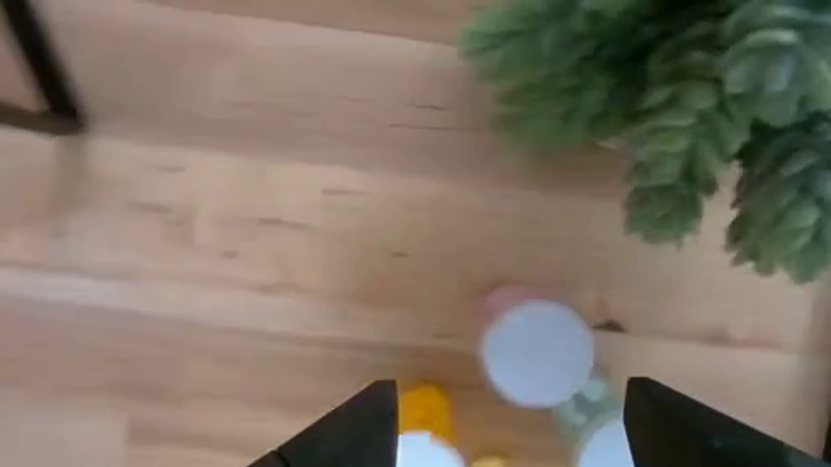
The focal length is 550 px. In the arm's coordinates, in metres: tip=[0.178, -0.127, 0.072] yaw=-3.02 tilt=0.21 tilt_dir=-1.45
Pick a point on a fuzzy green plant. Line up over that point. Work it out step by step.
Fuzzy green plant: pixel (729, 118)
Going straight down, the gripper lands at: (509, 357)
Error right in the image ~ 0.033 m
Error up in the image ~ 0.052 m
Image right, in the arm's axes = (cos(yaw), sin(yaw)) = (cos(-3.02), sin(-3.02)) = (-0.993, -0.121)
Image up, in the arm's axes = (-sin(yaw), cos(yaw)) = (0.121, -0.993)
Move = error right * image right + error up * image up = 0.033 * (-0.993, -0.121) + 0.052 * (0.121, -0.993) = (-0.026, -0.056) m
New position = tip + move = (0.178, -0.127) + (-0.026, -0.056) = (0.152, -0.183) m
Distance to move = sqrt((-0.026)**2 + (-0.056)**2) = 0.062 m
Already lined up (within 0.02 m)? 0.062 >= 0.02, so no
